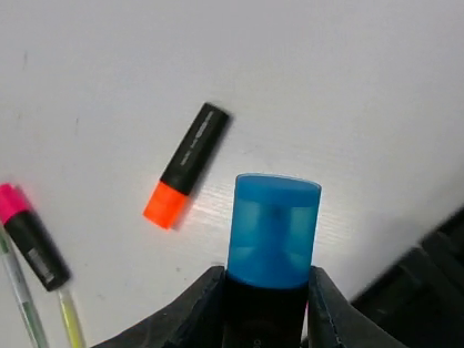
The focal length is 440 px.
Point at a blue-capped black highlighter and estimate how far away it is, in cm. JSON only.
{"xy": [274, 219], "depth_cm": 12.8}
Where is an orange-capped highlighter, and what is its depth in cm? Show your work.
Location: (182, 172)
Endpoints: (156, 223), (216, 108)
Apparent span = √((216 - 156)² + (223 - 108)²) = 130 px
Actual span ≈ 10.3 cm
Distance = focal length × actual span / apparent span = 440 × 10.3 / 130 = 34.9 cm
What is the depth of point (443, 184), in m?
0.308
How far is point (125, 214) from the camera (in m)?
0.368
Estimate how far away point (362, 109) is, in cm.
32.4
